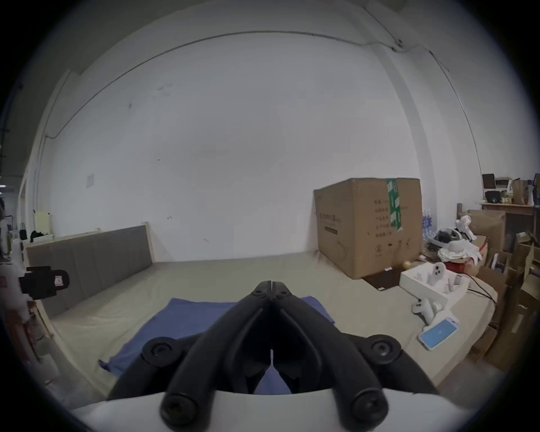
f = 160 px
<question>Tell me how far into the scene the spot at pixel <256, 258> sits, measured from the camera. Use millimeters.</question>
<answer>Roughly 1225 mm</answer>
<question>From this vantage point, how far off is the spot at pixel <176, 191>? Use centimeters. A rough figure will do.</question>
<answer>Roughly 123 cm</answer>
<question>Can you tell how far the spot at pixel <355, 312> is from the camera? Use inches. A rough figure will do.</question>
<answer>Roughly 18 in</answer>
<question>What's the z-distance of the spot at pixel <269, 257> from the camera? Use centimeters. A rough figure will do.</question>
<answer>Roughly 123 cm</answer>
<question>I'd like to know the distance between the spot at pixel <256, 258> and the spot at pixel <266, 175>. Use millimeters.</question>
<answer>Roughly 660 mm</answer>
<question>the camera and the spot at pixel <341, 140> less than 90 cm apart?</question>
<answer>Nope</answer>
